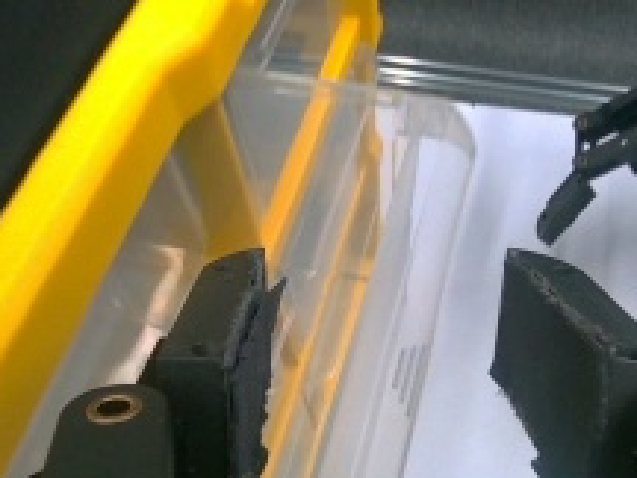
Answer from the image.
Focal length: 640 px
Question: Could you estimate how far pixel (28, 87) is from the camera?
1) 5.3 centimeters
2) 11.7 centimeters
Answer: 2)

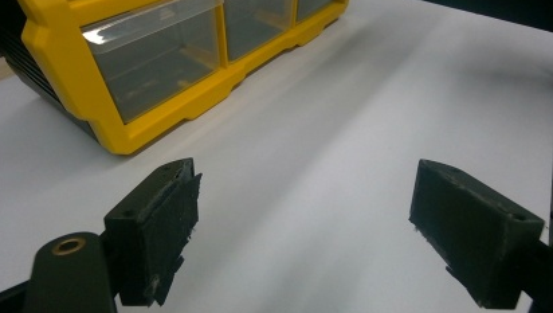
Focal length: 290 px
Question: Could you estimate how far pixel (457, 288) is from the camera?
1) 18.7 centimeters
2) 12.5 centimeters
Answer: 1)

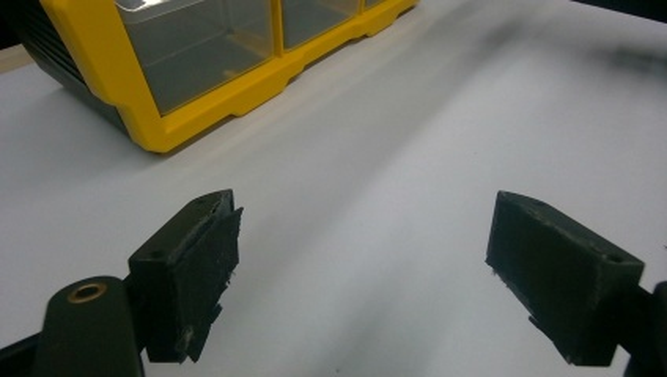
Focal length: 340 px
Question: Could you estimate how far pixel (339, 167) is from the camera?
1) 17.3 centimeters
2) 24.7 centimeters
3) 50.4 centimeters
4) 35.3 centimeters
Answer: 2)

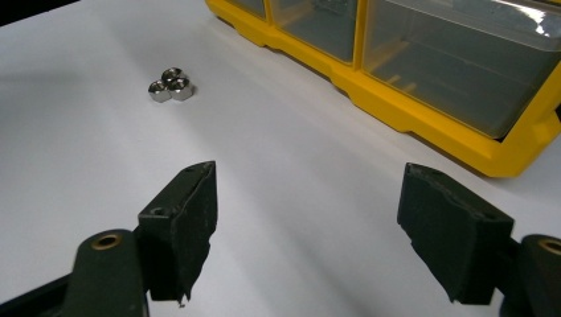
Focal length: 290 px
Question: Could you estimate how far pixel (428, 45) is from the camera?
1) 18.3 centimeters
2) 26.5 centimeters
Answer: 1)

